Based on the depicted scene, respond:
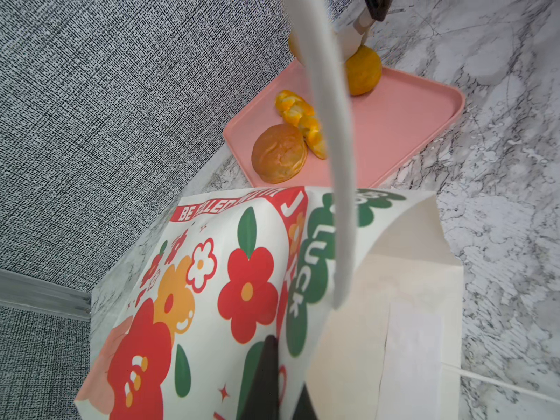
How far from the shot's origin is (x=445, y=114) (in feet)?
0.952

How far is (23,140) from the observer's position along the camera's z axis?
1.301ft

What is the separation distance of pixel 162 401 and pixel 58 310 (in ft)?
1.907

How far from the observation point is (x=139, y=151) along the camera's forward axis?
1.630 feet

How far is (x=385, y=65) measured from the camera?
37.4 centimetres

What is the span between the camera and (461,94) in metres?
0.285

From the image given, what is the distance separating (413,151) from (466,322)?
17.8 centimetres

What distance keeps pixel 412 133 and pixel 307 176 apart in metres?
0.143

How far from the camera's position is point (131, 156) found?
493 millimetres

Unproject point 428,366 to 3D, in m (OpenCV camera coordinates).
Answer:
(0.116, 0.115, 0.182)

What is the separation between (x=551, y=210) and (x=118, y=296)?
621 mm

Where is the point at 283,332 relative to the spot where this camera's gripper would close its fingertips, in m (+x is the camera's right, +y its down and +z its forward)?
(0.003, -0.016, -0.017)

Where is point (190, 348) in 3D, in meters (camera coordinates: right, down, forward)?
(-0.044, 0.064, 0.113)

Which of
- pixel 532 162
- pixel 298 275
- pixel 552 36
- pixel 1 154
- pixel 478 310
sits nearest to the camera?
pixel 298 275

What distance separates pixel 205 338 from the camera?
0.365 ft

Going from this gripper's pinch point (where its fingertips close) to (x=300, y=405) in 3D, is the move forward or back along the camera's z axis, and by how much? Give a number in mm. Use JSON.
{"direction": "back", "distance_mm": 36}

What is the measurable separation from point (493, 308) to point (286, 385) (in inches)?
8.22

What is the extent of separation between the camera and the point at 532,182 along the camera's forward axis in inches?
8.44

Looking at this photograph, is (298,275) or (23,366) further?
(23,366)

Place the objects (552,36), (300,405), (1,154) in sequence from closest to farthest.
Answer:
1. (300,405)
2. (552,36)
3. (1,154)

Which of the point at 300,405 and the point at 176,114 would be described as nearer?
the point at 300,405

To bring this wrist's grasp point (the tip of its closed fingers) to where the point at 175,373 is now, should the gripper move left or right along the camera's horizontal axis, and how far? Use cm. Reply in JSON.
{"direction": "left", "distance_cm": 4.9}

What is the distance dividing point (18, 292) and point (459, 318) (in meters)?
0.716

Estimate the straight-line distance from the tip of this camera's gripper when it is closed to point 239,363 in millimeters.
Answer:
16

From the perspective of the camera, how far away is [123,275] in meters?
0.483

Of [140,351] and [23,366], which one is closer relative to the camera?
[140,351]

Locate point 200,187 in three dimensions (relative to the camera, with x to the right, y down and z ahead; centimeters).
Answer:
(-16.8, -4.4, 49.7)
